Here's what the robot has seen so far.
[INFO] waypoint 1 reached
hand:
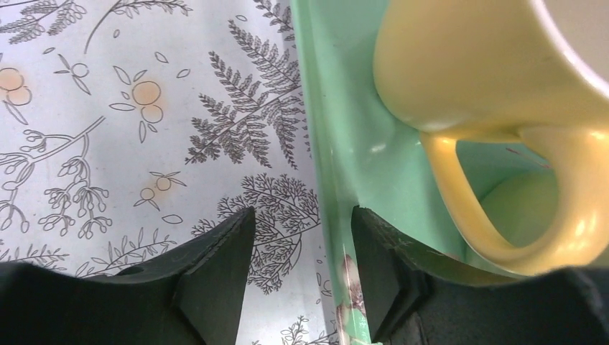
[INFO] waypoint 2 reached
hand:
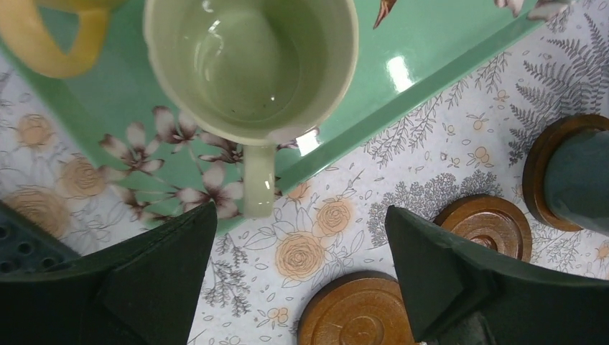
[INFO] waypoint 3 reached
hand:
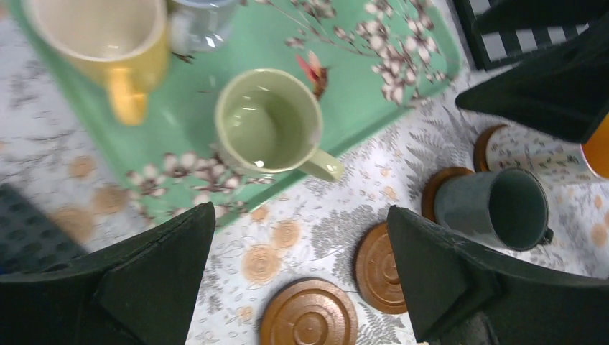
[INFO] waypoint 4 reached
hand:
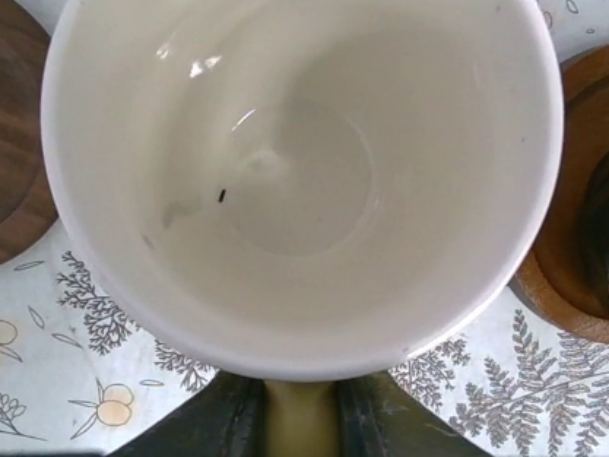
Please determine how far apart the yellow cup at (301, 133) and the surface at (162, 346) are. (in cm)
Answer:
10.2
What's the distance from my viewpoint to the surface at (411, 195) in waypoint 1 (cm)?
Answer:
15.8
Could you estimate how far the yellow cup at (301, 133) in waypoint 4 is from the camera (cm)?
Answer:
14.2
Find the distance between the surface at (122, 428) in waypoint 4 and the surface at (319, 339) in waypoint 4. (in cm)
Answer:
13.4
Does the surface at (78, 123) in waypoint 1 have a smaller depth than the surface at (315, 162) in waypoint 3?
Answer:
yes
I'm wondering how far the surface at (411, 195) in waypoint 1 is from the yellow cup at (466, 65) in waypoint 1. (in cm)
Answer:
9.2
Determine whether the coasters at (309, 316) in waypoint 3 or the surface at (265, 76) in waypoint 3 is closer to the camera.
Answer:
surface at (265, 76) in waypoint 3
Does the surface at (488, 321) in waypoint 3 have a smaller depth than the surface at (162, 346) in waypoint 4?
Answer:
yes
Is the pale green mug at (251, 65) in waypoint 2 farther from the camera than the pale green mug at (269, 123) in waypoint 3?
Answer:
no
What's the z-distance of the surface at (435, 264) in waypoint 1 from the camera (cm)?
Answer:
7.7
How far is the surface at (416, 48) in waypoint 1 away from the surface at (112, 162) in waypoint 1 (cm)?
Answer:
13.8
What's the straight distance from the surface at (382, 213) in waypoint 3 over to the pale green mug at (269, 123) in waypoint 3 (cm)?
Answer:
17.5
